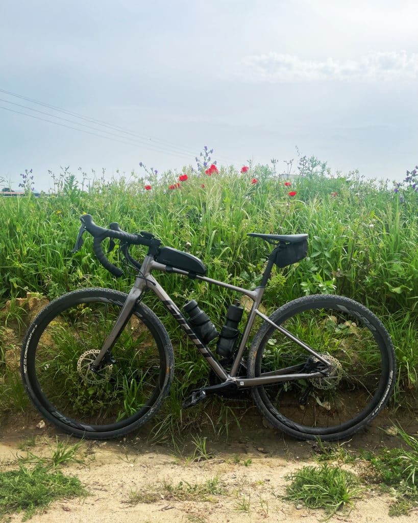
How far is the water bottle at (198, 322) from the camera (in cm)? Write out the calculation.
Edges: (186, 302), (213, 340)
Actual size ≈ 34.0 cm
Size in the image = √((213 − 186)² + (340 − 302)²) = 47 px
Focal length ≈ 450 px
Distance from the camera = focal length × actual size ÷ size in the image = 450 × 34.0 ÷ 47 = 325.5 cm
